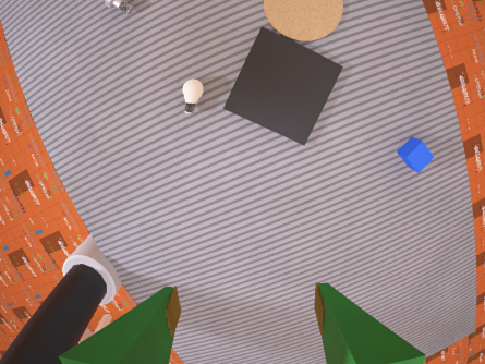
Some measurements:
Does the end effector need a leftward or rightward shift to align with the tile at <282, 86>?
right
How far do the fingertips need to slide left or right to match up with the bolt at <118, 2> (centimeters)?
left by 15.3cm
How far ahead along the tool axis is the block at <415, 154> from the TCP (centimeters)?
around 21.1cm
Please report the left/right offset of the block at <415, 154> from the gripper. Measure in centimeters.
right by 19.0cm
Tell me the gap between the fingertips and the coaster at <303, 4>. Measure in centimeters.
around 30.4cm
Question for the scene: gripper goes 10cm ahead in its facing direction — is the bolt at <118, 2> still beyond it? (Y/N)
Y
